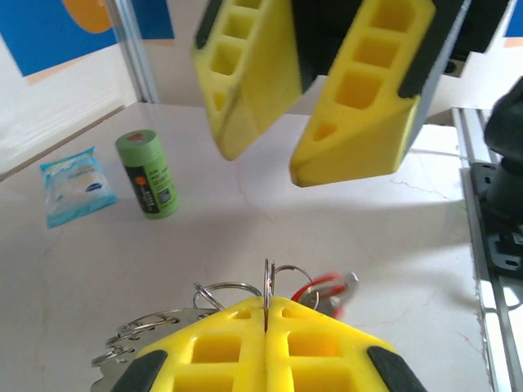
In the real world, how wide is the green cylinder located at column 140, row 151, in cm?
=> 4.6 cm
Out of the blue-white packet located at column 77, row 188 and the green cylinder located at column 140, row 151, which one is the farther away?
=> The blue-white packet
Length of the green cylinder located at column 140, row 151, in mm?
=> 114 mm
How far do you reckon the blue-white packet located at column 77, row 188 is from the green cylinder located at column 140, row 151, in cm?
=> 18.2 cm
